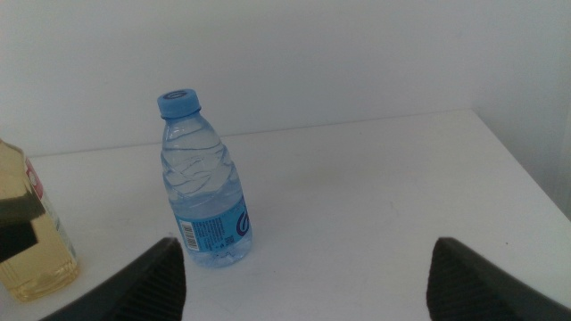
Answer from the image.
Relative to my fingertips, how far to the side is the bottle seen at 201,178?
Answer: 7.8 centimetres left, roughly.
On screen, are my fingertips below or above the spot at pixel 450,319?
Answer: In the photo, the fingertips are above the spot at pixel 450,319.
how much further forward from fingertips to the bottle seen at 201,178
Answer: About 21.2 centimetres, forward only.
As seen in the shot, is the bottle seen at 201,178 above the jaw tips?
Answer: Yes.
